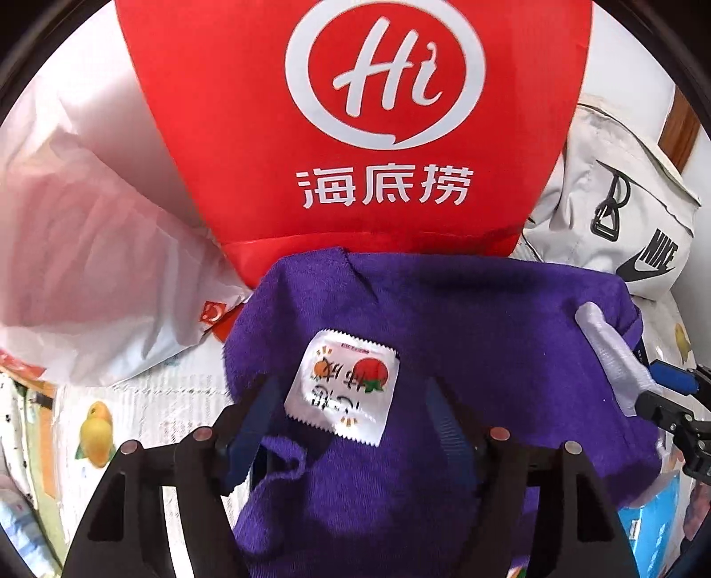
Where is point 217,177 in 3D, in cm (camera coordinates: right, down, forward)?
(-7.2, -7.1, 12.3)

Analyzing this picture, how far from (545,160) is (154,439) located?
12.95 inches

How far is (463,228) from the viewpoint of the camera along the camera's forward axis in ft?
0.54

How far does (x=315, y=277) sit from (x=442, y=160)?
4.22 inches

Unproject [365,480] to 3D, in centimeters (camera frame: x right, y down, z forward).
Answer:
(0.9, 10.4, 14.3)

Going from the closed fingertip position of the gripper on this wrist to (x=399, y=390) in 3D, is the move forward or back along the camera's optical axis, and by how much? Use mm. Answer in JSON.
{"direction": "forward", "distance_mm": 39}

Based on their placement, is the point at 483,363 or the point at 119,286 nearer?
the point at 119,286

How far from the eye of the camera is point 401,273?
18.5 centimetres

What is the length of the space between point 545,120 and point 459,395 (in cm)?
17.7

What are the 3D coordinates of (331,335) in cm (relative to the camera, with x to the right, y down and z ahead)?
(-1.3, 1.7, 18.3)

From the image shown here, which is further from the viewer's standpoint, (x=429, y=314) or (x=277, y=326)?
(x=429, y=314)

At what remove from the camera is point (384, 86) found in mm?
86

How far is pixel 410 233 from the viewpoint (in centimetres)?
17.0

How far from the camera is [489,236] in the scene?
0.17 meters

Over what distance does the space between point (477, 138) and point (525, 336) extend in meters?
0.15

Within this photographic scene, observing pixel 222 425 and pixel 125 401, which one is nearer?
pixel 222 425

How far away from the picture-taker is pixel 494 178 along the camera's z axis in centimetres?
13.0

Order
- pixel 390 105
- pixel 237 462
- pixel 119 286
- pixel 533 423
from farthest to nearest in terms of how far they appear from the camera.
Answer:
pixel 533 423, pixel 119 286, pixel 390 105, pixel 237 462

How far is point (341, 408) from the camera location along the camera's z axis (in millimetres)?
161

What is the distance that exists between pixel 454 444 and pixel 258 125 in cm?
15.3

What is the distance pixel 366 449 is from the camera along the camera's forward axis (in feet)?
0.50

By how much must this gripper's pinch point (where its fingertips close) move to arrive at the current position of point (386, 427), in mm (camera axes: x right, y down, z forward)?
(22, 39, 28)

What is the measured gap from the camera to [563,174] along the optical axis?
16.1 cm

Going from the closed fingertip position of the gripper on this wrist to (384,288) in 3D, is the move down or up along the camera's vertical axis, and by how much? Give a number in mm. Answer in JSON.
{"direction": "up", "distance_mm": 49}

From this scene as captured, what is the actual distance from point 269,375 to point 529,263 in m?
0.20

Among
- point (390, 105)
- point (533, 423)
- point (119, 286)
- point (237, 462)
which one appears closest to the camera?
point (237, 462)

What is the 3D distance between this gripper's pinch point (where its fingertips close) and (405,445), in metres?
0.06
